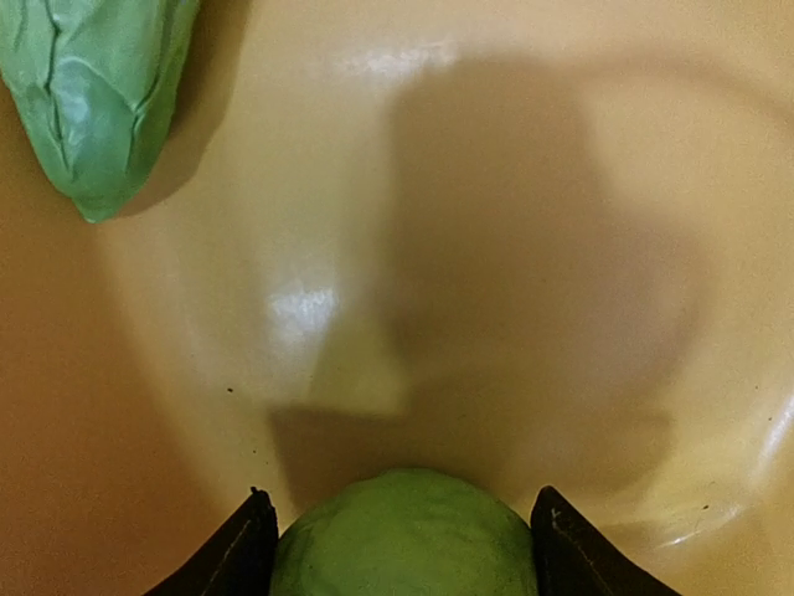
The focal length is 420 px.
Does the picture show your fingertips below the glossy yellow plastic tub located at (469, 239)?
Yes.

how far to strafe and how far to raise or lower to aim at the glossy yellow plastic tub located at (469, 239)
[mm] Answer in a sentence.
Move 12 mm to the right and 62 mm up to align with the glossy yellow plastic tub.

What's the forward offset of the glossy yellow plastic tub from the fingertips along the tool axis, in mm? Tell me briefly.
Approx. 16 mm.

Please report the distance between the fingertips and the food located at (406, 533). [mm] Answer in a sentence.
It measures 28 mm.

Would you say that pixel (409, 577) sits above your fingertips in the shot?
No.

